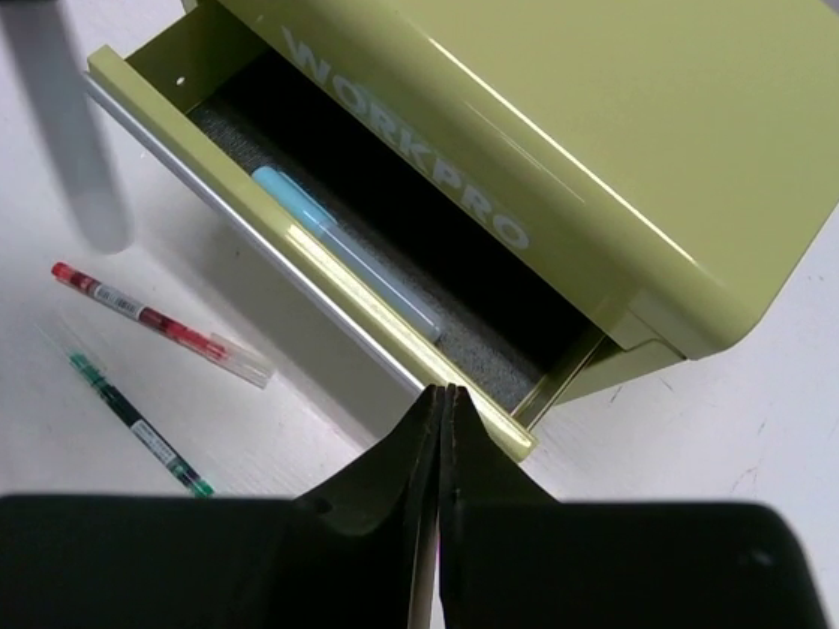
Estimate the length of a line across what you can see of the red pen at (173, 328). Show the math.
Real size ≈ 14.3 cm
Edges: (52, 268), (271, 377)
Size in pixels = √((271 - 52)² + (377 - 268)²) = 245 px
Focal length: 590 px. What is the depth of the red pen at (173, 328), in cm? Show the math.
Depth = focal length × real size / size in pixels = 590 × 14.3 / 245 = 34.4 cm
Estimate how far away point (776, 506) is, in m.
0.397
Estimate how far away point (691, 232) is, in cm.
19.2
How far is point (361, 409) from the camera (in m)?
0.363
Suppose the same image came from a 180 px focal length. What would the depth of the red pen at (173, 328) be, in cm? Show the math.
Depth = focal length × real size / size in pixels = 180 × 14.3 / 245 = 10.5 cm
